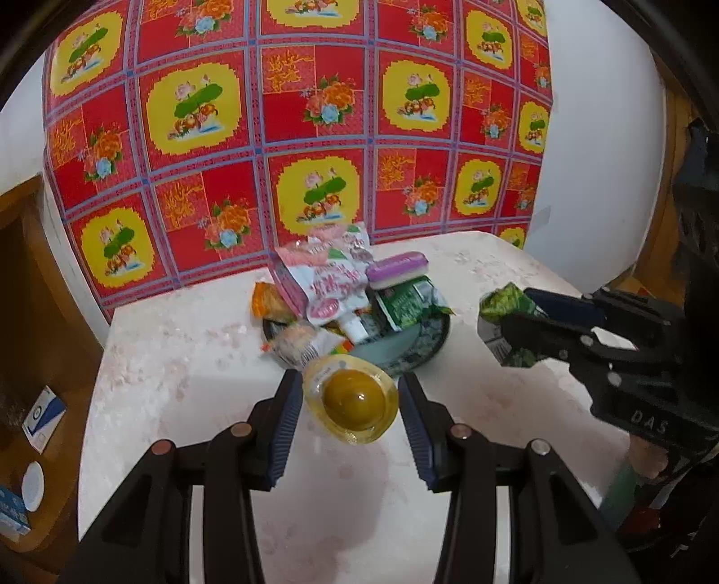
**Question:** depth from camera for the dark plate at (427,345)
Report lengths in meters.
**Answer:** About 0.228 metres.

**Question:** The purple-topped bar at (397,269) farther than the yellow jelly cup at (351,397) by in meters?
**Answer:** About 0.133 metres.

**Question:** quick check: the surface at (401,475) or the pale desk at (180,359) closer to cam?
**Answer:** The surface at (401,475).

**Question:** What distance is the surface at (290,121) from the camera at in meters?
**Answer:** About 0.272 metres.

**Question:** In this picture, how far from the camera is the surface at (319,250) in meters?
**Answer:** About 0.240 metres.

